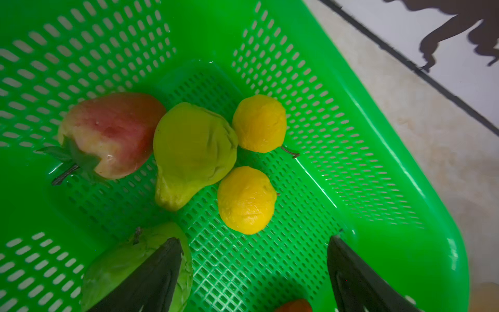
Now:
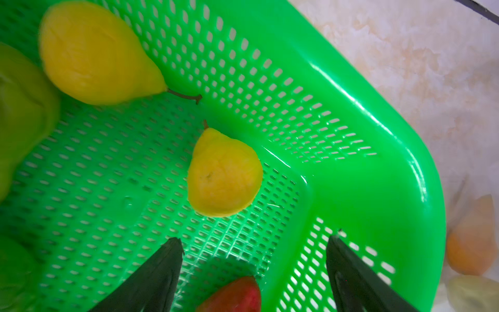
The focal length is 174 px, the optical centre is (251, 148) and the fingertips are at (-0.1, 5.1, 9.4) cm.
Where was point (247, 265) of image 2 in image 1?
[302, 290]
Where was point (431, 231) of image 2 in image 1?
[459, 293]
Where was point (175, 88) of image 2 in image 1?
[286, 146]
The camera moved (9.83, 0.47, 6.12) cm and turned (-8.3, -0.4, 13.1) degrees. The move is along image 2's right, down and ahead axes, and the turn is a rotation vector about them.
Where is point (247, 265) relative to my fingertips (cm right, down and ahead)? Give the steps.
In image 1: (302, 290)
Lens distortion: small
Corrected for the turn = (302, 290) rotated by (8.3, 0.4, -13.1) degrees = (324, 239)
Shift in x = 324 - 247 = 77 px
Pixels from centre = 324 - 251 = 73 px
Depth = (focal length · move right - pixels from centre · move ahead) / shift = (174 · 9.83 - 73 · 6.12) / 77 = (1710.42 - 446.76) / 77 = 1263.66 / 77 = 16.4 cm
Right of the camera ≈ -0.4 cm
Down from the camera ≈ 10.3 cm
From the fingertips = (right, down, depth) - fingertips = (-0.4, 10.3, 16.4) - (-0.1, 5.1, 9.4) = (-0.3, 5.2, 7.0) cm
Is that point where the fingertips would close? no
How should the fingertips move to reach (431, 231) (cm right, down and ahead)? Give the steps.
In image 1: (459, 293)
Lens distortion: small
Corrected for the turn = (459, 293) rotated by (8.3, 0.4, -13.1) degrees = (467, 211)
Shift in x = 467 - 431 = 36 px
Pixels from centre = 467 - 251 = 216 px
Depth = (focal length · move right - pixels from centre · move ahead) / shift = (174 · 9.83 - 216 · 6.12) / 36 = (1710.42 - 1321.92) / 36 = 388.5 / 36 = 10.8 cm
Right of the camera ≈ 11.1 cm
Down from the camera ≈ 4.8 cm
From the fingertips = (right, down, depth) - fingertips = (11.1, 4.8, 10.8) - (-0.1, 5.1, 9.4) = (11.2, -0.3, 1.4) cm
Is that point where the fingertips would close? no
